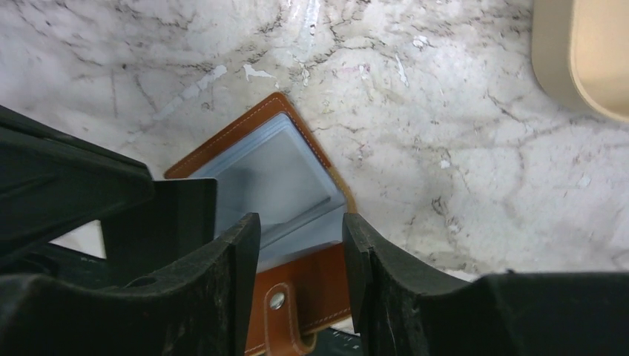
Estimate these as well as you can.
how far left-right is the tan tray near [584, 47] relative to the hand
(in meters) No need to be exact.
Right by 0.15 m
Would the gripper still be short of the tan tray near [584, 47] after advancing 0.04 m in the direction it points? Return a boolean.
True
